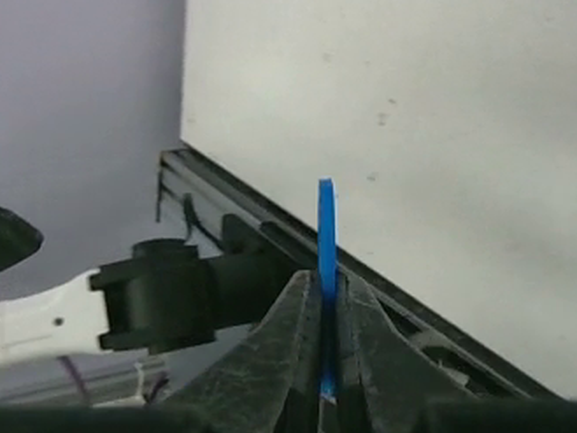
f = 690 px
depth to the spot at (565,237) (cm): 34.7
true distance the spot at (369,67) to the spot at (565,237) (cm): 19.7
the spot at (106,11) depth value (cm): 76.7
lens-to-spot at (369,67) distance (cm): 48.1
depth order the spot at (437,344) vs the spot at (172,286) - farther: spot at (172,286)
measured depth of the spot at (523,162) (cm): 36.6
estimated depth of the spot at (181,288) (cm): 54.3
